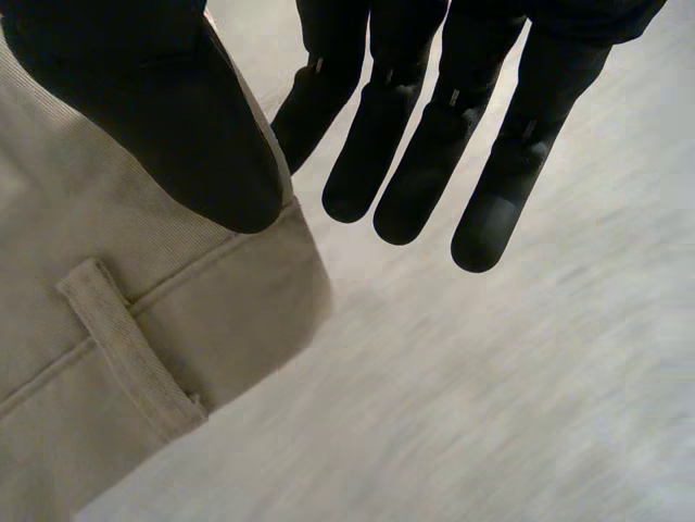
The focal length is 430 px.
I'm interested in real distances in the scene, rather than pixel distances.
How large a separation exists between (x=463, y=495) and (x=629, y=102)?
2.061ft

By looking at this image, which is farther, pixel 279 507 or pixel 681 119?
pixel 681 119

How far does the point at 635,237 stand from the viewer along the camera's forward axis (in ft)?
2.003

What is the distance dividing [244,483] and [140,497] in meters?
0.113

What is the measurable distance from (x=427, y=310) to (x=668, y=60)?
1.930 feet

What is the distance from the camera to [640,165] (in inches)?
25.29

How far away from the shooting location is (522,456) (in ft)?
1.759

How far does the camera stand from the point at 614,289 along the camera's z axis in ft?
1.937

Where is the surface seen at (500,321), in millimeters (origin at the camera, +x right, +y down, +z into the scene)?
(209, 85, 571)

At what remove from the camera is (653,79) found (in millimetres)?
681

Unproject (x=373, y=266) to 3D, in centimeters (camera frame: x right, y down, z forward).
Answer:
(3.9, 1.3, 57.8)

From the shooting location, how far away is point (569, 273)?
23.21 inches

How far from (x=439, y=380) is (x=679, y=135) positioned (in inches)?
21.49

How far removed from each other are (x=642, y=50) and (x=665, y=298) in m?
0.406

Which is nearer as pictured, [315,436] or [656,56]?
[315,436]

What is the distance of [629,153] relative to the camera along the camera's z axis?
644 mm

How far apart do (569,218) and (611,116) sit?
18.8cm

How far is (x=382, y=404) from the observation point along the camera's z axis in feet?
1.763

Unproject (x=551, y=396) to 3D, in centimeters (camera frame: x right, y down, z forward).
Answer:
(27.1, 18.1, 55.5)

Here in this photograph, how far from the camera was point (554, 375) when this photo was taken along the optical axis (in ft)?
1.840
